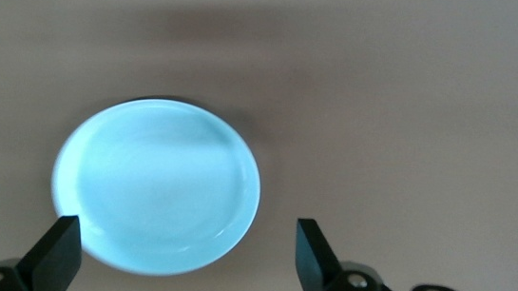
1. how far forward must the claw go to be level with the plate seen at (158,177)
~0.179 metres
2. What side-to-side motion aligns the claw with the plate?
left: 0.042 metres
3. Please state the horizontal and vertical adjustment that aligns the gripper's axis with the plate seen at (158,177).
left: 0.042 metres, down: 0.040 metres
